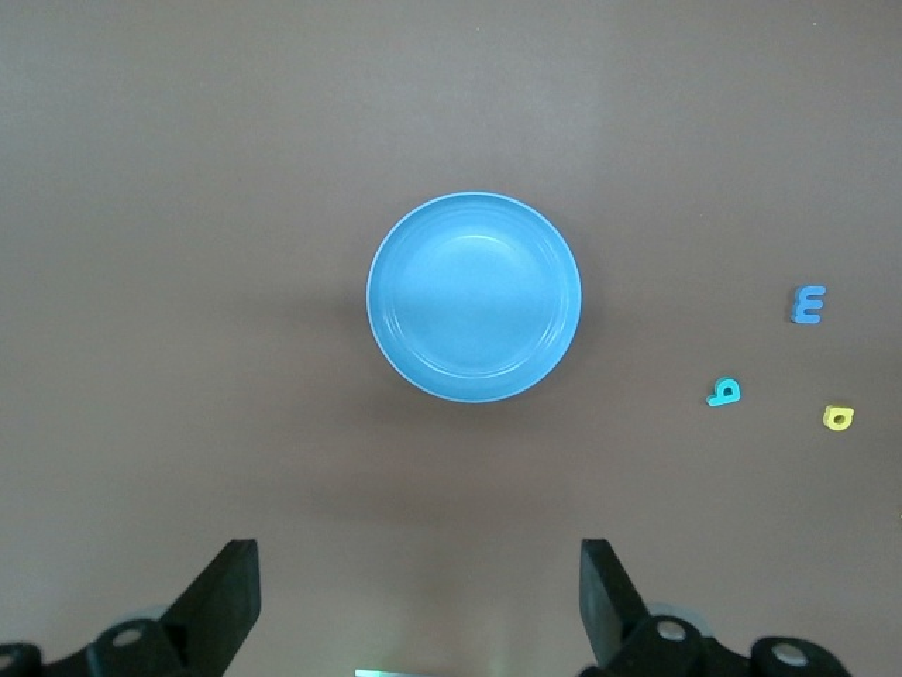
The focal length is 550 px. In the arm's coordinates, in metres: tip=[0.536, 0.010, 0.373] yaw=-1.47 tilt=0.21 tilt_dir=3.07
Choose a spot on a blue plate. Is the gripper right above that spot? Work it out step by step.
Blue plate: pixel (474, 295)
Where the gripper would land: (457, 295)
Offset right in the picture ≈ 0.016 m
Offset up in the picture ≈ 0.000 m
Picture right, in the arm's axes = (cos(yaw), sin(yaw)) = (cos(-1.47), sin(-1.47)) = (0.101, -0.995)
Picture up, in the arm's axes = (-sin(yaw), cos(yaw)) = (0.995, 0.101)
Move = offset right × picture right + offset up × picture up = 0.016 × (0.101, -0.995) + 0.000 × (0.995, 0.101) = (0.002, -0.016) m
Target = tip + move = (0.536, 0.010) + (0.002, -0.016) = (0.538, -0.006) m
Distance to move = √(0.002² + (-0.016)²) = 0.016 m
Lined up (within 0.02 m)? 0.016 < 0.02, so yes
